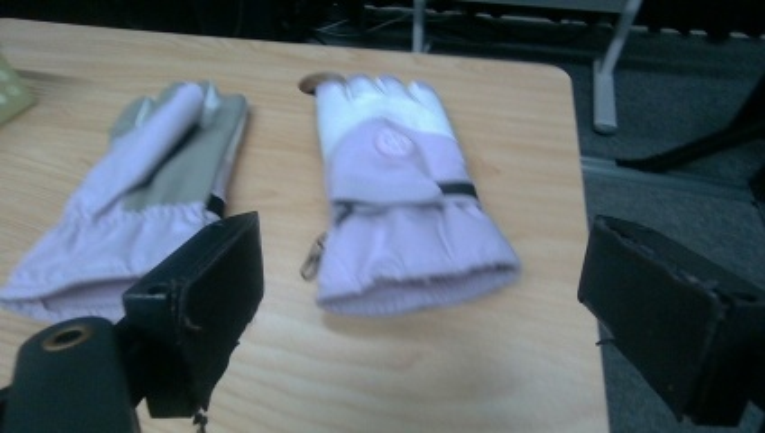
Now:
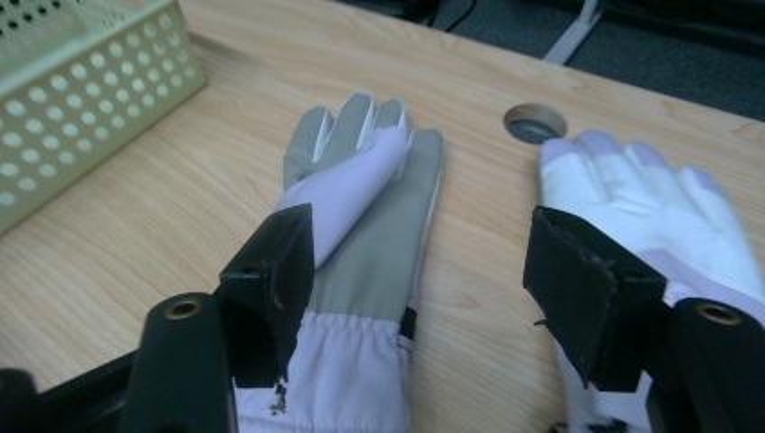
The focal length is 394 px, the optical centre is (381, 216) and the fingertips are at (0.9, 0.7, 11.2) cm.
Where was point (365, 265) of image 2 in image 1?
[177, 177]
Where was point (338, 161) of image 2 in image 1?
[150, 118]
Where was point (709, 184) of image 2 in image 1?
[426, 87]
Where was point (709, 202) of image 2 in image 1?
[423, 95]
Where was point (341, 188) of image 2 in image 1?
[151, 132]
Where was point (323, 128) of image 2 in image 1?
[145, 108]
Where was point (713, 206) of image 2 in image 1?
[423, 95]
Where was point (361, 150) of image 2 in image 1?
[166, 103]
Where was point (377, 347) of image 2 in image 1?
[185, 217]
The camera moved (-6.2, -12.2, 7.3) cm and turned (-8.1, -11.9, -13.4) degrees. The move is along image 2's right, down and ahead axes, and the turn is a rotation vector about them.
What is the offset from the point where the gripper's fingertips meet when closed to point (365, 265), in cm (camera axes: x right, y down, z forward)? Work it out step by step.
In image 1: (177, 177)
Lens distortion: small
Corrected for the turn = (177, 177) rotated by (8.1, 11.9, 13.4) degrees = (287, 90)
Parallax in y = 90 − 265 = -175 px
Pixels from centre = 90 − 216 = -126 px
Depth = (focal length × move down − pixels from centre × move ahead) / parallax = (394 × (-12.2) − (-126) × 7.3) / (-175) = (-4806.8 − (-919.8)) / (-175) = -3887 / (-175) = 22.2 cm
Right of the camera = (x − centre x) × depth / focal length = (365 − 381) × 22.2 / 394 = -0.9 cm
Down from the camera = (y − centre y) × depth / focal length = (265 − 216) × 22.2 / 394 = 2.8 cm
From the fingertips = (right, down, depth) − fingertips = (-0.9, 2.8, 22.2) − (0.9, 0.7, 11.2) = (-1.8, 2.1, 11.0) cm
Would closing now pinch that exact spot? no
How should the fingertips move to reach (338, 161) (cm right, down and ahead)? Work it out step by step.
In image 1: (150, 118)
Lens distortion: small
Corrected for the turn = (150, 118) rotated by (8.1, 11.9, 13.4) degrees = (273, 27)
Parallax in y = 27 − 161 = -134 px
Pixels from centre = 27 − 216 = -189 px
Depth = (focal length × move down − pixels from centre × move ahead) / parallax = (394 × (-12.2) − (-189) × 7.3) / (-134) = (-4806.8 − (-1379.7)) / (-134) = -3427.1 / (-134) = 25.6 cm
Right of the camera = (x − centre x) × depth / focal length = (338 − 381) × 25.6 / 394 = -2.8 cm
Down from the camera = (y − centre y) × depth / focal length = (161 − 216) × 25.6 / 394 = -3.6 cm
From the fingertips = (right, down, depth) − fingertips = (-2.8, -3.6, 25.6) − (0.9, 0.7, 11.2) = (-3.7, -4.3, 14.4) cm
Would closing now pinch that exact spot? no
